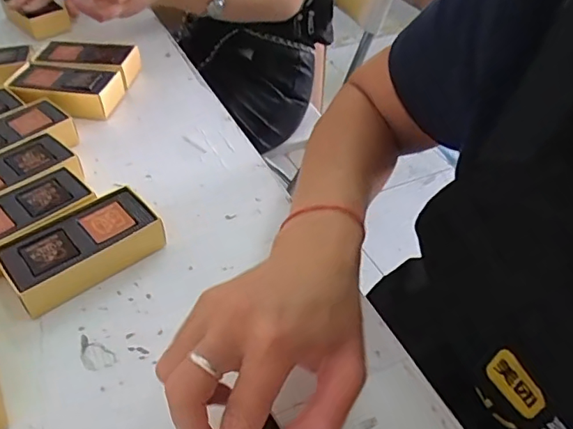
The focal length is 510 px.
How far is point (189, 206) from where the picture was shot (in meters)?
0.444

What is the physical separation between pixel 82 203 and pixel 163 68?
11.76 inches

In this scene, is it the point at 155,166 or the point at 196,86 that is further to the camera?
the point at 196,86

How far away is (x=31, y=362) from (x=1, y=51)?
0.447 meters

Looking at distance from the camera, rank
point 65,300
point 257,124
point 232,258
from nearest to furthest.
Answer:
point 65,300
point 232,258
point 257,124

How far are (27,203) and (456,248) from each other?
325 mm

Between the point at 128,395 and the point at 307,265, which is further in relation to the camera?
the point at 128,395

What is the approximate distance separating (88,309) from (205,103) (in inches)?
11.60

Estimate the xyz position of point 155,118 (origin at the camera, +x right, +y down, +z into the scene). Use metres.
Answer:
(-0.146, -0.105, 0.552)

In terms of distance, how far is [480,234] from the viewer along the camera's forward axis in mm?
312

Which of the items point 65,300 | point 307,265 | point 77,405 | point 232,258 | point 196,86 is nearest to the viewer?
point 307,265

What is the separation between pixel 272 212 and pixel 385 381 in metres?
0.174

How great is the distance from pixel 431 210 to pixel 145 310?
209mm

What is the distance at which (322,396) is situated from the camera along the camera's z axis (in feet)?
0.824

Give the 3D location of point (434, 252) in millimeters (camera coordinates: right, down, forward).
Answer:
(103, 27, 367)

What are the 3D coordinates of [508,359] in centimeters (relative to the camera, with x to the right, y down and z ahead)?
(11.8, 7.8, 28.3)

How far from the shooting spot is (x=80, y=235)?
1.236 ft

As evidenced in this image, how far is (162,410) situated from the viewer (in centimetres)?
30.5

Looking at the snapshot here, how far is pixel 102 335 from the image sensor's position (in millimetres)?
343

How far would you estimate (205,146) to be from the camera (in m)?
0.510

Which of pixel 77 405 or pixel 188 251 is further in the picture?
pixel 188 251

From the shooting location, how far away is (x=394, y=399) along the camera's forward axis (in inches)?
12.49

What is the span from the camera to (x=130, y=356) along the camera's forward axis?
1.090 ft
